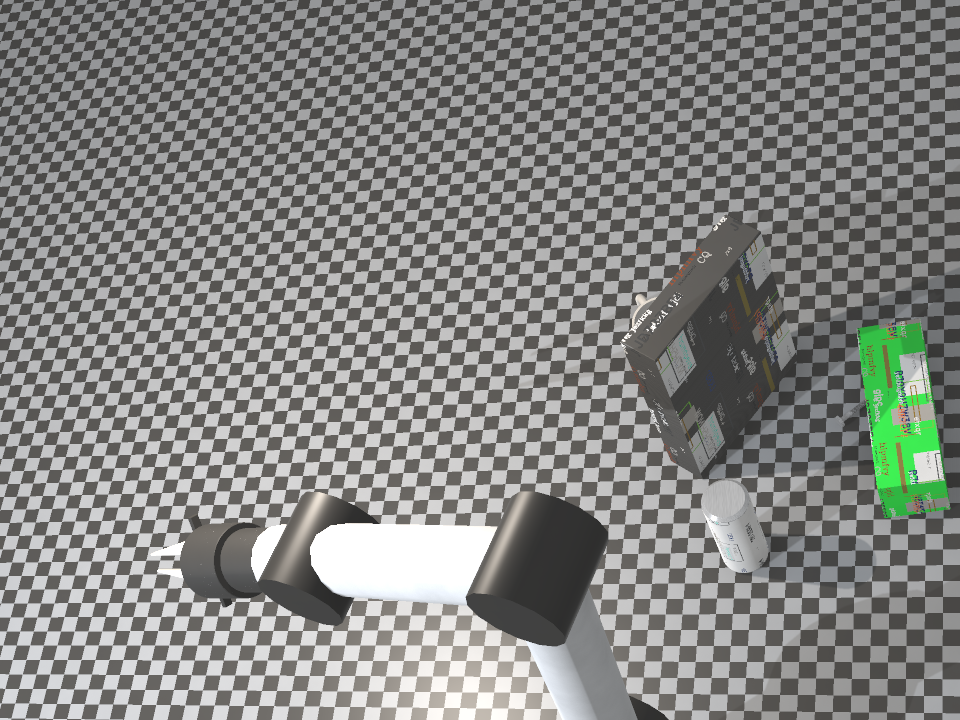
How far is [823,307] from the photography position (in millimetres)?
2391

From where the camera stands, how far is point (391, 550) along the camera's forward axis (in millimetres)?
1735

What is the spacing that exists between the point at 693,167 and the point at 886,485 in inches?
22.80

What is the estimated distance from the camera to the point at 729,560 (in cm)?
221.4

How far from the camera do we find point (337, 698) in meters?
2.299

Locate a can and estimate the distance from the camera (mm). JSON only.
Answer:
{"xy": [734, 525], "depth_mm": 2136}

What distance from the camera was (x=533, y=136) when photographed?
2664 mm

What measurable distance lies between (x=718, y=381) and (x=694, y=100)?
0.535m

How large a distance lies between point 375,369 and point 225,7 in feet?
2.424

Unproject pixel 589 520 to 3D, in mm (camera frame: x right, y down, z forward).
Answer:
(89, 130, 1607)

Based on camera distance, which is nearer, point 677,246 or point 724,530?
point 724,530

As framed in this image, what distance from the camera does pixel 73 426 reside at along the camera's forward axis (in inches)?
103.42

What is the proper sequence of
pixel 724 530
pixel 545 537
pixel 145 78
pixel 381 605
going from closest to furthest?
1. pixel 545 537
2. pixel 724 530
3. pixel 381 605
4. pixel 145 78

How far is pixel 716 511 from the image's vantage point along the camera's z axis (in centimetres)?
213.4

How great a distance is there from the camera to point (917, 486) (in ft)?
7.086

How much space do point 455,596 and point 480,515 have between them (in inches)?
27.52

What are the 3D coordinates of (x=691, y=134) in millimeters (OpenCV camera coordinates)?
(277, -295, 2589)
